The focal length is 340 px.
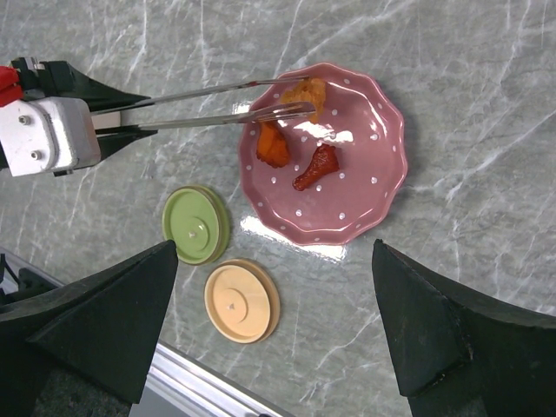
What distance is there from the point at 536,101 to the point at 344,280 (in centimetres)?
25.1

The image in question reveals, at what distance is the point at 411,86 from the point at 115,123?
16.99 inches

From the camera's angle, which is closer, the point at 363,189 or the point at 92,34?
the point at 363,189

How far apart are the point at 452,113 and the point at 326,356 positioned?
1.000 feet

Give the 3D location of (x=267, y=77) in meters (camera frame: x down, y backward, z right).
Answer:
(-0.156, -0.412, -0.021)

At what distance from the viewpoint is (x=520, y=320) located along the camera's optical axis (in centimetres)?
6.6

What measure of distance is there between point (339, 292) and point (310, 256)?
0.053 meters

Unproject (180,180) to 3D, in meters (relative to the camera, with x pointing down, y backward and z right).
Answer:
(-0.038, -0.494, -0.151)

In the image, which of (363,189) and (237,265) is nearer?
(363,189)

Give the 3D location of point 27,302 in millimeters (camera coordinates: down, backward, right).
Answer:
(24, -83, -63)

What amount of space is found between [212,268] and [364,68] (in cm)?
32.2

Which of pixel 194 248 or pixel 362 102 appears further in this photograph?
pixel 194 248

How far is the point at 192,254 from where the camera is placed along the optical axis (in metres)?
0.484

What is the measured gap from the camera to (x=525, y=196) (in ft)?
0.996

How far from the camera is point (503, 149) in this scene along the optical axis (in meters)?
0.308

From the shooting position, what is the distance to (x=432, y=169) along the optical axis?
337 millimetres

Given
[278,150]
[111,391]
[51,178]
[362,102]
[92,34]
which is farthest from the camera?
[51,178]

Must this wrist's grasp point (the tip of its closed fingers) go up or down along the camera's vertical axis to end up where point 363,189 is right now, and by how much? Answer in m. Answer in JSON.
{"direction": "up", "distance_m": 0.036}

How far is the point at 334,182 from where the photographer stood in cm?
37.6

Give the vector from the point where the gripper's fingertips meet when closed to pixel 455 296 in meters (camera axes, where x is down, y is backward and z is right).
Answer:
(0.004, 0.064, 0.048)

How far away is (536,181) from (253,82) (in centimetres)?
31.5

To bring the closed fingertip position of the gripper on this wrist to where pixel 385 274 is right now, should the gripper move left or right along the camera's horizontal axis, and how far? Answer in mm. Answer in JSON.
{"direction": "right", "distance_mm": 43}

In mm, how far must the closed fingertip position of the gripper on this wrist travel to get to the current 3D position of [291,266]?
278

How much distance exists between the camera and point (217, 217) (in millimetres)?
447

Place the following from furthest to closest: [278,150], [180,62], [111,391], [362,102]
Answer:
[180,62], [278,150], [362,102], [111,391]

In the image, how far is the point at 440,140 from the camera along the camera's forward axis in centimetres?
33.1

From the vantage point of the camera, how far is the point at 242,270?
44.2cm
